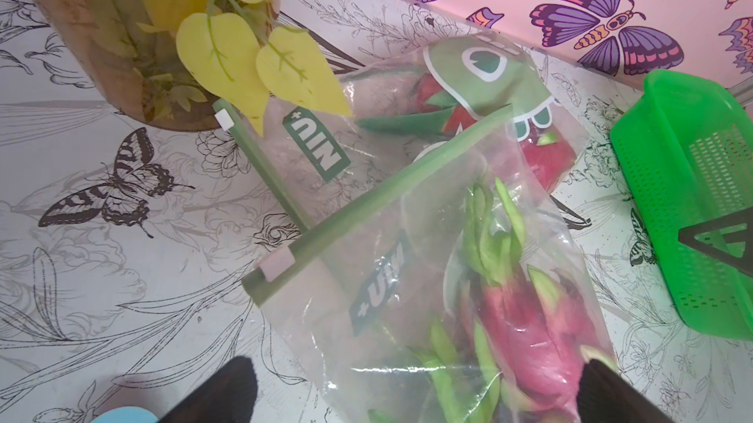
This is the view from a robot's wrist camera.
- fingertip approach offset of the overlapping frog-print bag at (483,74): 25.8 centimetres
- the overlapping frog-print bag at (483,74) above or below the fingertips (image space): above
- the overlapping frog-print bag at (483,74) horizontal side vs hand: right
